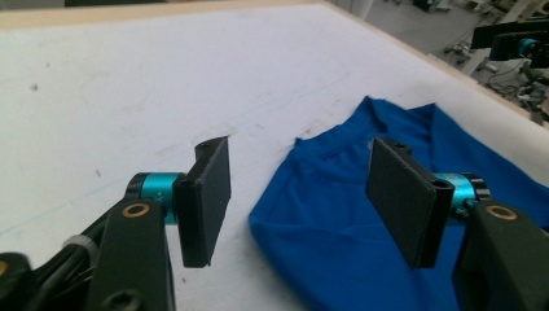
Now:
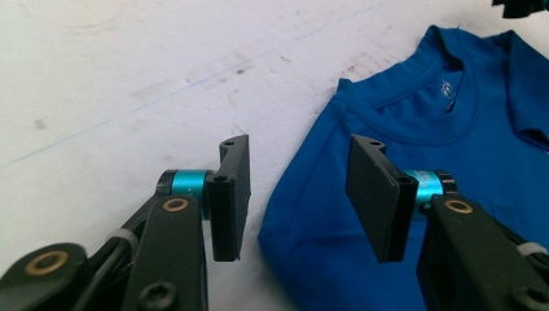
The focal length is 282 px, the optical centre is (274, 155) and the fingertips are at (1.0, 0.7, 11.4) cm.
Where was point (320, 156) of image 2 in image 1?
[281, 191]
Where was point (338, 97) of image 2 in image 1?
[294, 151]
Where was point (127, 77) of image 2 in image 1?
[152, 141]
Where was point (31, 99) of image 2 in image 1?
[92, 157]
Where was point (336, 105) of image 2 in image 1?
[292, 157]
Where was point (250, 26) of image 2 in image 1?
[235, 104]
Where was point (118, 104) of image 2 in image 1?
[147, 159]
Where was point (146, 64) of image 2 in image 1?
[164, 132]
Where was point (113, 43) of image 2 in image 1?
[142, 119]
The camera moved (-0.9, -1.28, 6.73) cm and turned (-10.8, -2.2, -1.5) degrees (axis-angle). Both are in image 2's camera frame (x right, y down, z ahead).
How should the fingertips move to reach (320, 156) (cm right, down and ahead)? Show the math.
In image 1: (281, 191)
Lens distortion: small
Corrected for the turn = (281, 191) rotated by (10.8, 2.2, 1.5) degrees = (292, 138)
Disparity in x = 292 - 320 = -28 px
Pixels from centre = 292 - 274 = 18 px
Depth = (focal length · move right - pixels from centre · move ahead) / disparity = (282 · (-0.9) - 18 · 6.73) / (-28) = (-253.8 - 121.14) / (-28) = -374.94 / (-28) = 13.4 cm
Right of the camera = (x - centre x) · depth / focal length = (320 - 274) · 13.4 / 282 = 2.2 cm
Down from the camera = (y - centre y) · depth / focal length = (156 - 155) · 13.4 / 282 = 0.0 cm
From the fingertips = (right, down, depth) - fingertips = (2.2, 0.0, 13.4) - (1.0, 0.7, 11.4) = (1.2, -0.7, 2.0) cm
Between the fingers? no
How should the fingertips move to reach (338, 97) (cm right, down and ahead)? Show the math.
In image 1: (294, 151)
Lens distortion: small
Corrected for the turn = (294, 151) rotated by (10.8, 2.2, 1.5) degrees = (306, 98)
Disparity in x = 306 - 338 = -32 px
Pixels from centre = 306 - 274 = 32 px
Depth = (focal length · move right - pixels from centre · move ahead) / disparity = (282 · (-0.9) - 32 · 6.73) / (-32) = (-253.8 - 215.36) / (-32) = -469.16 / (-32) = 14.7 cm
Right of the camera = (x - centre x) · depth / focal length = (338 - 274) · 14.7 / 282 = 3.3 cm
Down from the camera = (y - centre y) · depth / focal length = (97 - 155) · 14.7 / 282 = -3.0 cm
From the fingertips = (right, down, depth) - fingertips = (3.3, -3.0, 14.7) - (1.0, 0.7, 11.4) = (2.3, -3.7, 3.3) cm
Between the fingers? no
